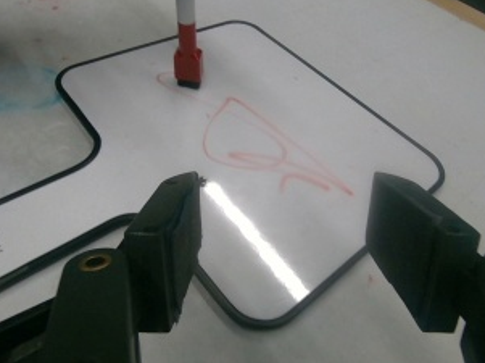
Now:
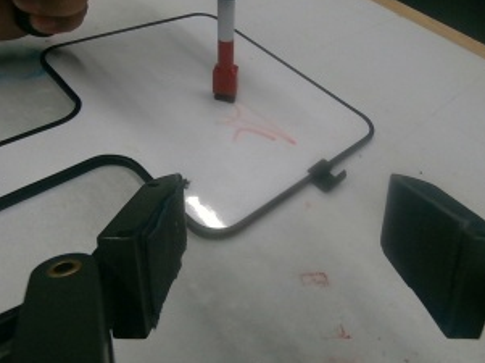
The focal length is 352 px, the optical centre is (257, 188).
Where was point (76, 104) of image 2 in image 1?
[95, 141]
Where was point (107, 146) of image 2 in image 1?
[132, 199]
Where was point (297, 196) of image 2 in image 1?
[359, 267]
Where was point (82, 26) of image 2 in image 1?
[104, 38]
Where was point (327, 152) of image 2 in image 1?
hidden
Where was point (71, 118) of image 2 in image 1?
[91, 161]
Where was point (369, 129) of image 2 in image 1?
[439, 173]
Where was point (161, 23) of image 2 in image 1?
hidden
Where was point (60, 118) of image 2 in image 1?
[78, 161]
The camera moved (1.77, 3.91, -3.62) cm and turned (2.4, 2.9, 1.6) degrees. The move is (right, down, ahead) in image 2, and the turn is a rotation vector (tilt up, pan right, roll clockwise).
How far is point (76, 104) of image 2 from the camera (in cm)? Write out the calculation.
Match in image 1: (95, 141)
Lens distortion: small
Corrected for the turn = (95, 141) rotated by (-2.4, -2.9, -1.6) degrees = (73, 160)
Disparity in y = 160 - 104 = 56 px
Pixels from centre = 160 - 188 = -28 px
Depth = (focal length * move down - pixels from centre * move ahead) / disparity = (352 * 3.91 - (-28) * (-3.62)) / 56 = (1376.32 - 101.36) / 56 = 1274.96 / 56 = 22.8 cm
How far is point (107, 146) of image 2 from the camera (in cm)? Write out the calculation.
Match in image 1: (132, 199)
Lens distortion: small
Corrected for the turn = (132, 199) rotated by (-2.4, -2.9, -1.6) degrees = (112, 218)
Disparity in y = 218 - 146 = 72 px
Pixels from centre = 218 - 188 = 30 px
Depth = (focal length * move down - pixels from centre * move ahead) / disparity = (352 * 3.91 - 30 * (-3.62)) / 72 = (1376.32 - (-108.6)) / 72 = 1484.92 / 72 = 20.6 cm
